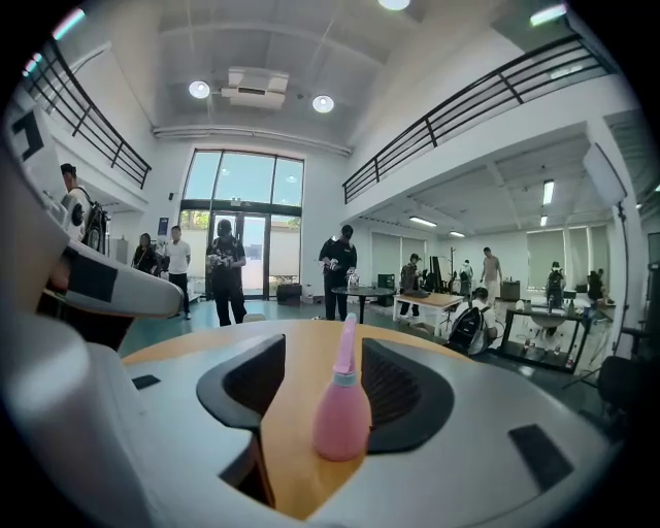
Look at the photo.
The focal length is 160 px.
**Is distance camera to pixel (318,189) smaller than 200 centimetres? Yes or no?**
no

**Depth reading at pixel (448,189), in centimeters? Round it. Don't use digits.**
two hundred three centimetres

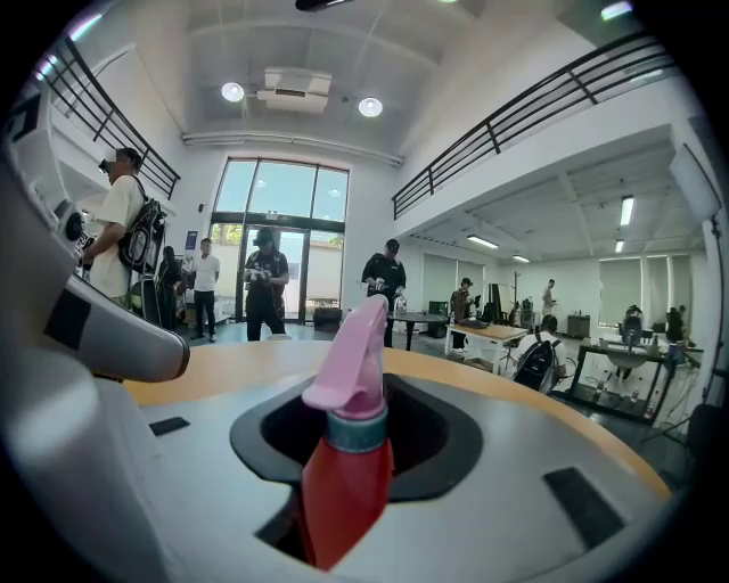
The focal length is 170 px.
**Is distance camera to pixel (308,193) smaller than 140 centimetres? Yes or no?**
no

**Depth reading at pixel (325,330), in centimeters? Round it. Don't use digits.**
three hundred four centimetres

